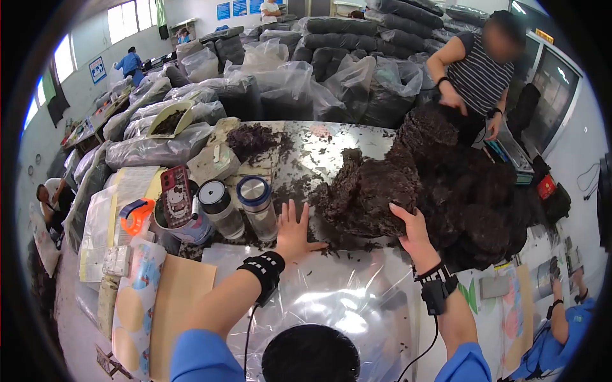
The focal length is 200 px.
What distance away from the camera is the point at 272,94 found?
1.182 meters

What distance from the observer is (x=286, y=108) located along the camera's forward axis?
1.191 m

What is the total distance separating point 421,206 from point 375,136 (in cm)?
43.4

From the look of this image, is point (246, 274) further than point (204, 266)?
No

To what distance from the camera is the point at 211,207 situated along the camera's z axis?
1.158 feet

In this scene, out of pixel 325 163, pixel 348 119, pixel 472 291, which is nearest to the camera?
pixel 472 291

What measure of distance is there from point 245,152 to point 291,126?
0.848ft

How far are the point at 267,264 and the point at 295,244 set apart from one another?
4.15 inches

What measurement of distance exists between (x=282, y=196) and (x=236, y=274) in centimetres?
30.9

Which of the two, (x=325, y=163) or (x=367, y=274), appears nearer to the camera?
(x=367, y=274)

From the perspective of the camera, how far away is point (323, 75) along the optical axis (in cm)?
185.4

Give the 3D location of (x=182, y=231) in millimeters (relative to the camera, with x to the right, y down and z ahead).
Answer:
(-303, 66, 370)

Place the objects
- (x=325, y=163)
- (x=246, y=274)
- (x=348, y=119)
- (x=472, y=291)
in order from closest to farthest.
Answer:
(x=246, y=274) → (x=472, y=291) → (x=325, y=163) → (x=348, y=119)

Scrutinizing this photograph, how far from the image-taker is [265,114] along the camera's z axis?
1250 mm

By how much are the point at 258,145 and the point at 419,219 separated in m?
0.546

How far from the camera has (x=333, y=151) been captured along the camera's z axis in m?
0.706

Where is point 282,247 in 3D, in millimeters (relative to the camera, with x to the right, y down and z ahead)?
(-73, 101, 431)

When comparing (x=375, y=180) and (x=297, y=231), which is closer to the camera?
(x=375, y=180)

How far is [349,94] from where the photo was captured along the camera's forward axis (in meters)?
1.534

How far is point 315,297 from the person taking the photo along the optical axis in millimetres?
442

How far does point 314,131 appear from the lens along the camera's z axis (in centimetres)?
76.9

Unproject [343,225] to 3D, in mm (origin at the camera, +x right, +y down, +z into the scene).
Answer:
(66, 53, 450)

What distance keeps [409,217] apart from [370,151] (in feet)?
1.381
